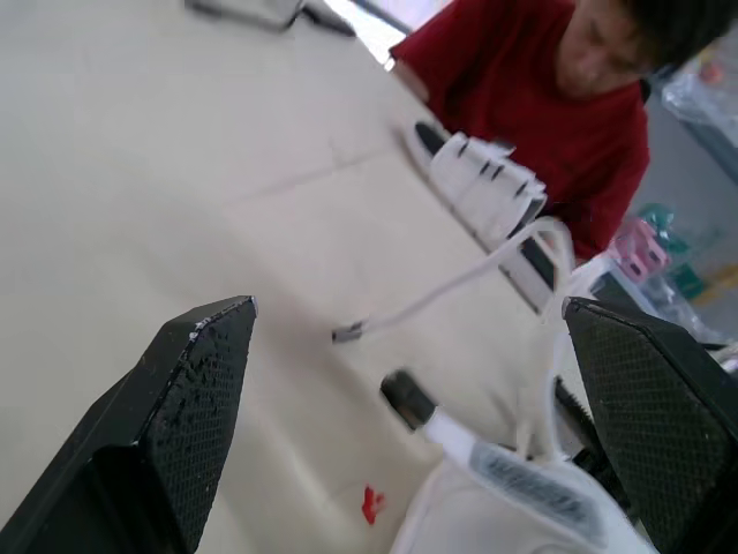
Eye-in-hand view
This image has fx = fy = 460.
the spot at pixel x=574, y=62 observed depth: 29.0 inches
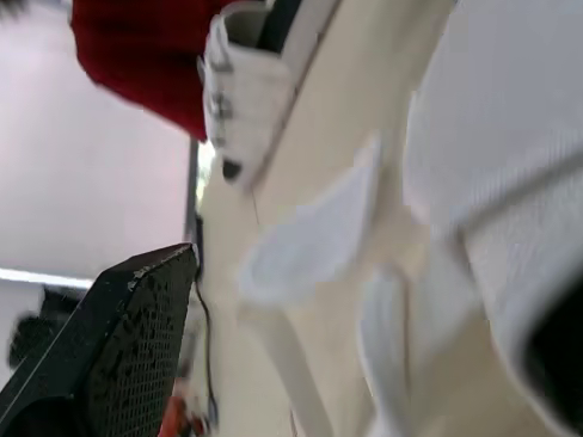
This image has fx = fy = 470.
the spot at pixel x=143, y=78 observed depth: 33.6 inches
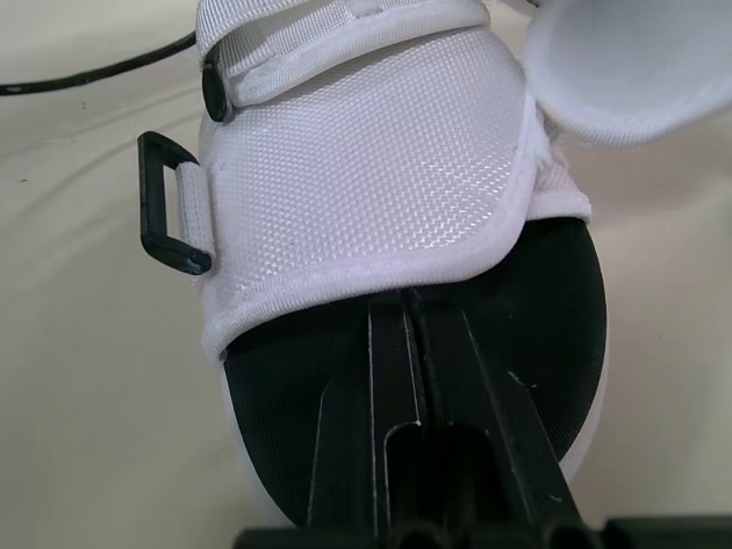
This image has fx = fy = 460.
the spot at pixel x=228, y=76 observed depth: 4.7 inches
